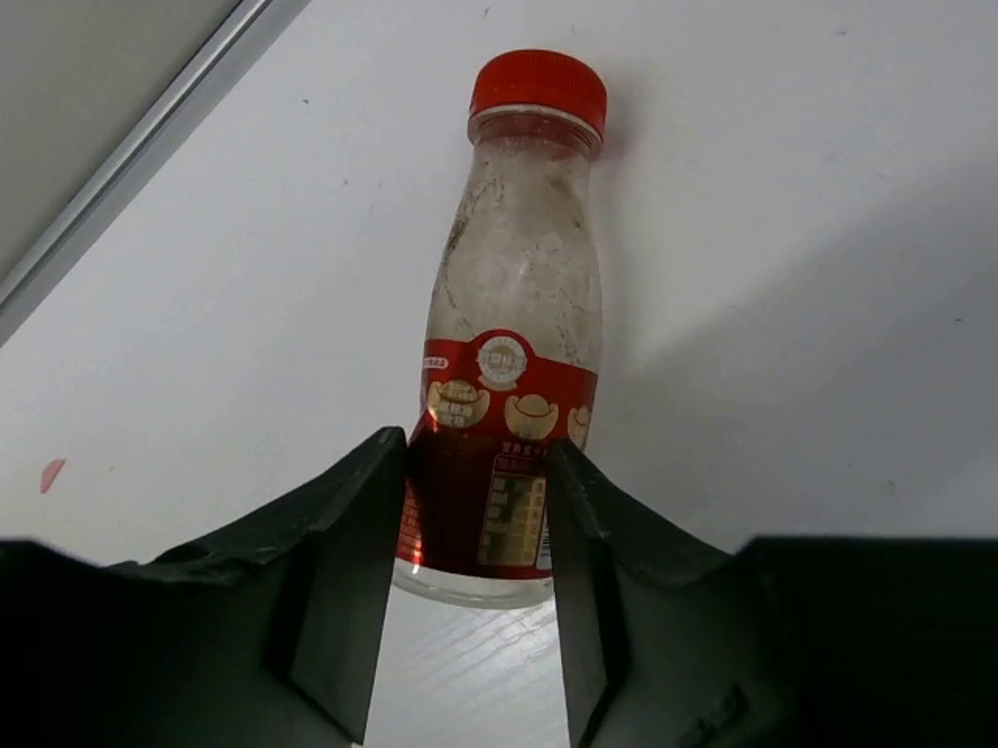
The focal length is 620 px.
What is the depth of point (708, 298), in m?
0.175
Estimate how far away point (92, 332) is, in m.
0.291
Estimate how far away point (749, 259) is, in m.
0.171
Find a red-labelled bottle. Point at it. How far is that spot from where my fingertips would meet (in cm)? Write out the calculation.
Where the fingertips would meet: at (474, 448), depth ≈ 14.9 cm
Red-labelled bottle: at (515, 331), depth ≈ 14.4 cm
Ahead = object depth - fingertip depth = 14.4 - 14.9 = -0.5 cm
Right of the fingertips ≈ 1.0 cm
Down from the fingertips ≈ -2.8 cm
Distance = sqrt(ahead^2 + right^2 + down^2) = sqrt((-0.5)^2 + 1.0^2 + (-2.8)^2) = 3.0 cm
